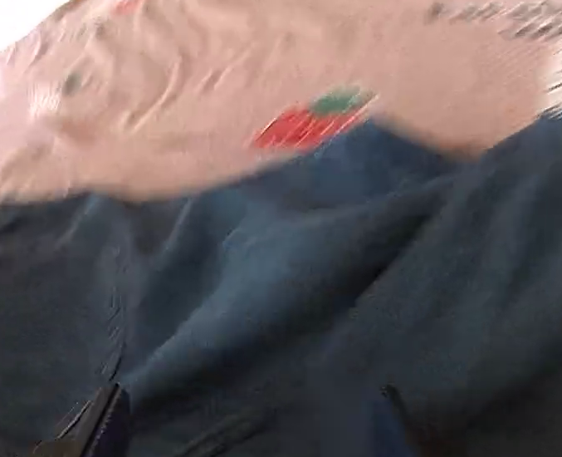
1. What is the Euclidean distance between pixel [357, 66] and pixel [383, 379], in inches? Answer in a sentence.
Pixel [357, 66] and pixel [383, 379] sit about 8.7 inches from each other.
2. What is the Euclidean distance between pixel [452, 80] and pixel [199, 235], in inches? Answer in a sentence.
Pixel [452, 80] and pixel [199, 235] sit about 6.5 inches from each other.
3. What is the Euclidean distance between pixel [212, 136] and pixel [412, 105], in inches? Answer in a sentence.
Pixel [212, 136] and pixel [412, 105] sit about 4.7 inches from each other.
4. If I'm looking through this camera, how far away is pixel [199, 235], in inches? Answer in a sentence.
From the viewpoint of this photo, pixel [199, 235] is 8.1 inches away.
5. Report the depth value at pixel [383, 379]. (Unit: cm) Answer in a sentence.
The z-distance from the camera to pixel [383, 379] is 14.0 centimeters.
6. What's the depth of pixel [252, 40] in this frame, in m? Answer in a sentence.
The estimated depth of pixel [252, 40] from the camera is 0.384 meters.
